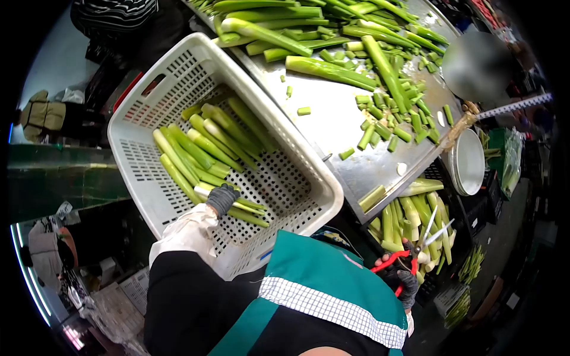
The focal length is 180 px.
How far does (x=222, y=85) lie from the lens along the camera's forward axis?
25.70 inches

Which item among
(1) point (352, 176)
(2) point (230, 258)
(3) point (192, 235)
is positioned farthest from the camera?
(2) point (230, 258)

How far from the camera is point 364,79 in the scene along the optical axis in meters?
0.397

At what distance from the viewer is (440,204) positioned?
524 mm

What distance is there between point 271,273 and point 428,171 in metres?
0.697

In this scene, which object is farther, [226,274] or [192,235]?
[226,274]

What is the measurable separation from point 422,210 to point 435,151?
0.867 ft

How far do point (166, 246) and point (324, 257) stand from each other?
269mm

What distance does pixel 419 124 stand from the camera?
0.396m

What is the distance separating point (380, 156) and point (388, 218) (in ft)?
0.993

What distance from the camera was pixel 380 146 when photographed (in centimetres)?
41.8

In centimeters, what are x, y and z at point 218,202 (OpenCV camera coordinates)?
(-19.6, 6.8, 51.5)

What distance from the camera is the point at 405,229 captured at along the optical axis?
52.5 centimetres

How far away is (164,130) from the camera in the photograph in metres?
0.588

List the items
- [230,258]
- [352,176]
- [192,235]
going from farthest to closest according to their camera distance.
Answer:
[230,258] > [352,176] > [192,235]

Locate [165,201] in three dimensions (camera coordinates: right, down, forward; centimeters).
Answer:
(-35.7, 6.6, 46.0)

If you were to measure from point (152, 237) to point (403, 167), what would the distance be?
67.4 centimetres

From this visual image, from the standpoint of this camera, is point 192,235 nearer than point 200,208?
Yes

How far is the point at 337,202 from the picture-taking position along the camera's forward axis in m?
0.349

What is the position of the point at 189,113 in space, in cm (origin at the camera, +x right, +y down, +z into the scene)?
(-37.9, -26.1, 62.1)

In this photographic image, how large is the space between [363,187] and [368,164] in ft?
0.193

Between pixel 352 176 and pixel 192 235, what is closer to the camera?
pixel 192 235

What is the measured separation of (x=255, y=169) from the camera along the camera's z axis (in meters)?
0.649
